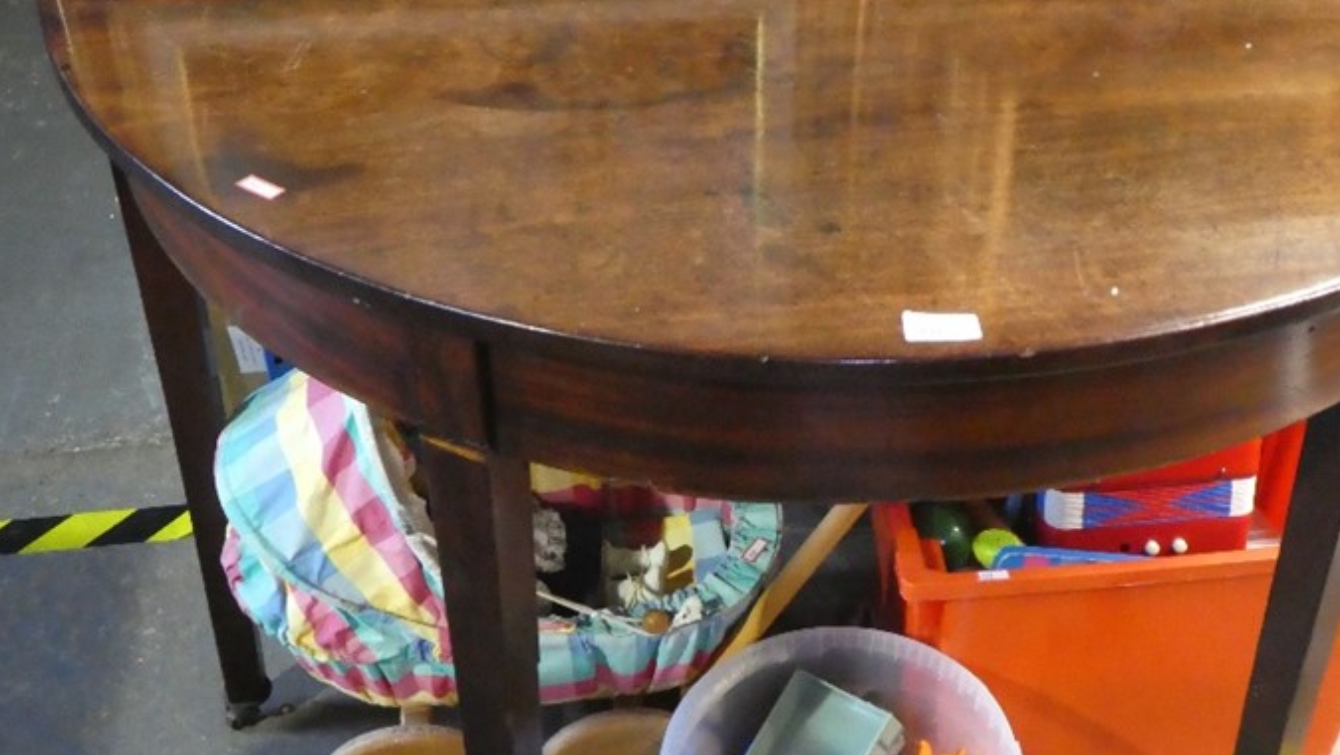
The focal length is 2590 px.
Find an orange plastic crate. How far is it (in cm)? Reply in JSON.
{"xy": [1142, 640], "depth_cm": 203.5}
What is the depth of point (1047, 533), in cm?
201.3
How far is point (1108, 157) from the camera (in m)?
1.572
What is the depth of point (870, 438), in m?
1.500
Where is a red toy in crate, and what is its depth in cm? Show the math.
Position in the image: (1158, 507)
Opposite edges: (1035, 529), (1255, 491)
Size in the image = sqrt((1255 - 1035)**2 + (529 - 491)**2) = 223 px
Physical size ~ 17.1 cm
Distance from the camera = focal length * physical size / size in the image = 2590 * 17.1 / 223 = 198.6 cm
